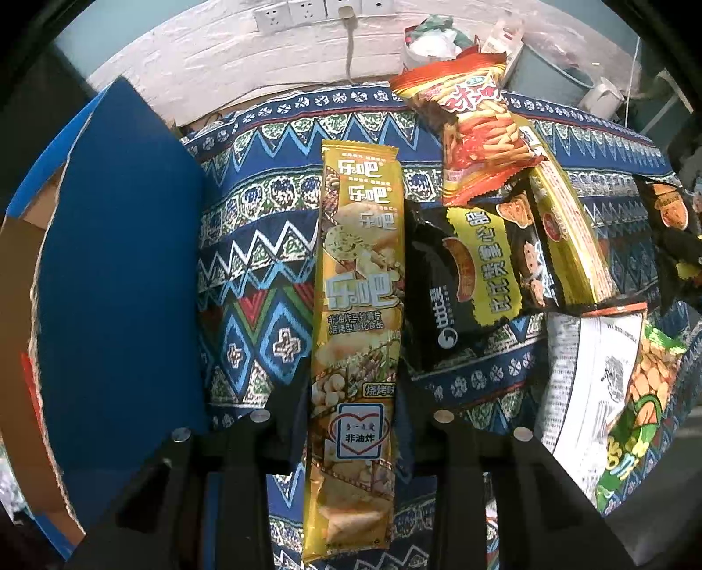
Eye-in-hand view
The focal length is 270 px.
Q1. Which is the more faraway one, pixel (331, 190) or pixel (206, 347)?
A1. pixel (206, 347)

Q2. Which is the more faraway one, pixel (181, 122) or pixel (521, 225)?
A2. pixel (181, 122)

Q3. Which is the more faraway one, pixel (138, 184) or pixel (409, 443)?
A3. pixel (138, 184)

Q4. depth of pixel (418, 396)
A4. 89mm

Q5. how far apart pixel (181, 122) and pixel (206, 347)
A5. 871mm

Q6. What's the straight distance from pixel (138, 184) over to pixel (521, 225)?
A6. 202mm

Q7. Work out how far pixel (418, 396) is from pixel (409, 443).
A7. 21mm

